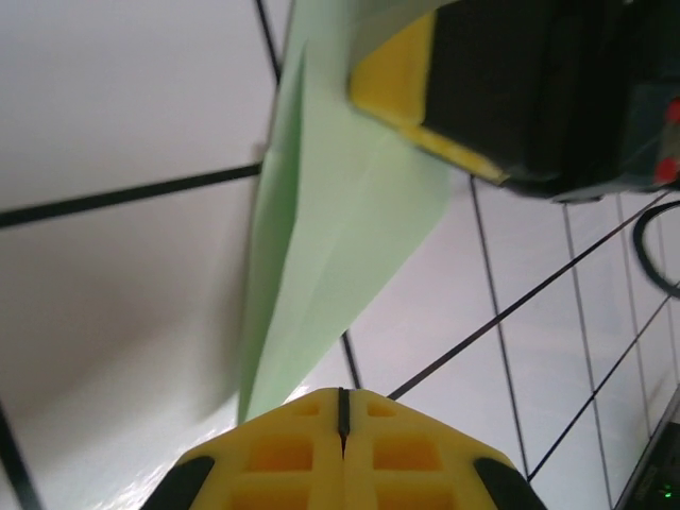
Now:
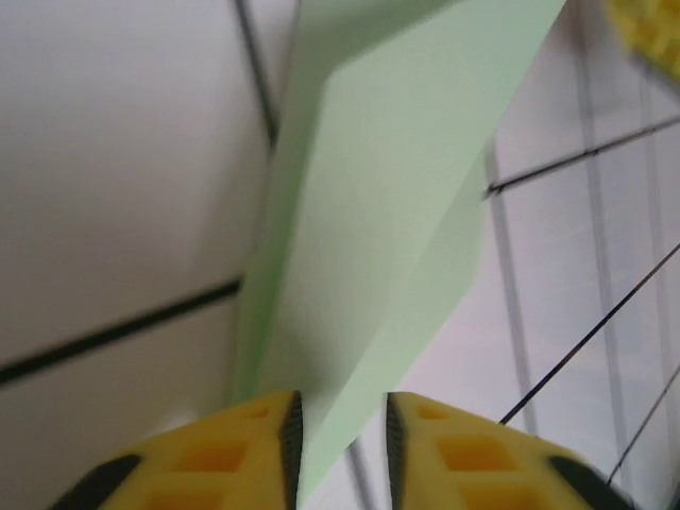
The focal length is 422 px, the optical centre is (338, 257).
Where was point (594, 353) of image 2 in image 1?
[560, 293]
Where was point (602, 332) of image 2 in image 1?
[568, 275]
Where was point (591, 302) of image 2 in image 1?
[555, 246]
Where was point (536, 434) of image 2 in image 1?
[507, 354]
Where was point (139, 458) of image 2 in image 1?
on the gripper
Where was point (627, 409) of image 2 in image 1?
[595, 352]
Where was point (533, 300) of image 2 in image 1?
[500, 233]
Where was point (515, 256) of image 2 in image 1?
[481, 192]
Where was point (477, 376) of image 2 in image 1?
[450, 290]
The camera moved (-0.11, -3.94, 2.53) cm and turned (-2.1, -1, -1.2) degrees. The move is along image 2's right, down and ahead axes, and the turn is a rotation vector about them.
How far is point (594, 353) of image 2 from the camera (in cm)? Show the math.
Same point in image 1: (560, 293)
Lens distortion: small
Without the rotation = (560, 293) rotated by (2.1, 1, 1.2) degrees = (568, 282)
Shift in y = 282 - 353 = -71 px
Pixels from centre = 282 - 257 = 25 px
Depth = (focal length × move down - pixels from centre × move ahead) / shift = (422 × (-3.94) - 25 × 2.53) / (-71) = (-1662.68 - 63.25) / (-71) = -1725.93 / (-71) = 24.3 cm
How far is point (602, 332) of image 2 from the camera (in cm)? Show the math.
Same point in image 1: (568, 275)
Lens distortion: small
Without the rotation = (568, 275) rotated by (2.1, 1, 1.2) degrees = (577, 265)
Shift in y = 265 - 332 = -67 px
Pixels from centre = 265 - 257 = 8 px
Depth = (focal length × move down - pixels from centre × move ahead) / shift = (422 × (-3.94) - 8 × 2.53) / (-67) = (-1662.68 - 20.24) / (-67) = -1682.92 / (-67) = 25.1 cm
